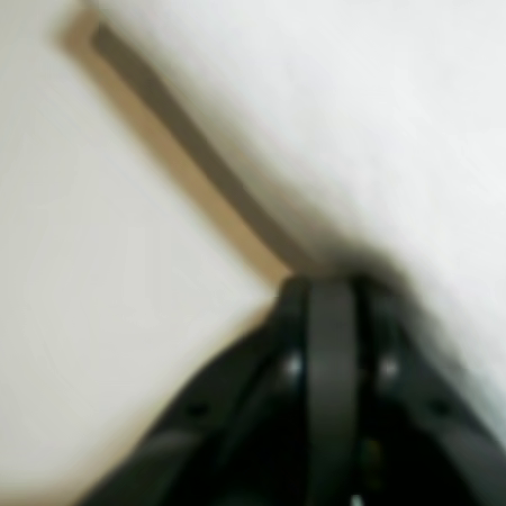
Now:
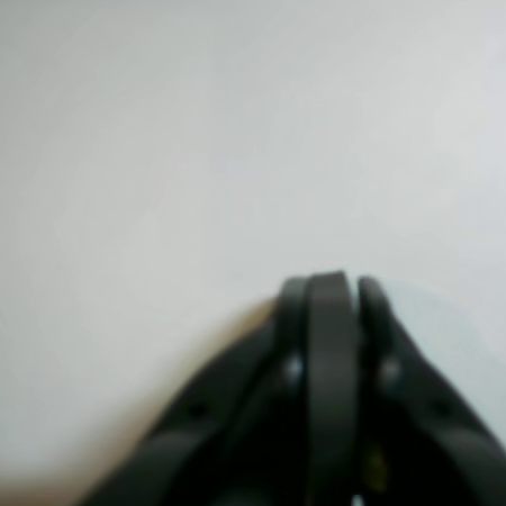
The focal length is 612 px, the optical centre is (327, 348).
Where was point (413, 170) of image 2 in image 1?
out of view
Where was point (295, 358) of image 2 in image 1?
on the gripper
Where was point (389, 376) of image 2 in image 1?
on the gripper
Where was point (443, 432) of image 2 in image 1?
on the gripper
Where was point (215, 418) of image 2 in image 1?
on the gripper
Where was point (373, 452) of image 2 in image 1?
on the gripper
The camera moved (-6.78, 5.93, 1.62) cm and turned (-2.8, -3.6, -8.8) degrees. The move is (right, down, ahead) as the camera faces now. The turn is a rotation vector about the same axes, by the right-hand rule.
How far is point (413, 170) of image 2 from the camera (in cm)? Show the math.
In image 1: out of view, so can't triangulate
Depth by eye ≈ 12.8 cm
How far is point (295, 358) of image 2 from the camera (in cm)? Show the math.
In image 1: it moves with the camera, so can't triangulate
Depth by eye ≈ 10.0 cm
